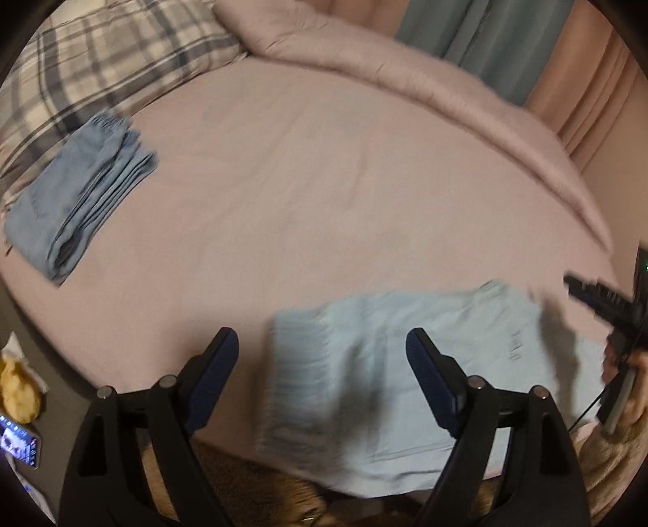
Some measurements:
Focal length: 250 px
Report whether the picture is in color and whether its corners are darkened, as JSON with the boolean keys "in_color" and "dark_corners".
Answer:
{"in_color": true, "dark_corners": true}
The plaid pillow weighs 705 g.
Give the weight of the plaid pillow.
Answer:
705 g
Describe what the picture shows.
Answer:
A fisheye view over a bed with pink bedding shows a plaid pillow, a folded blue garment beside it and a light blue garment laid near two black gripper jaws, with a person's hand holding a black device at the right.
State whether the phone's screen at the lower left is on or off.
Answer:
The phone's screen is on.
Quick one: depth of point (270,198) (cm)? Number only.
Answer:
25.7
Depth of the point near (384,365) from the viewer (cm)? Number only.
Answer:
18.7
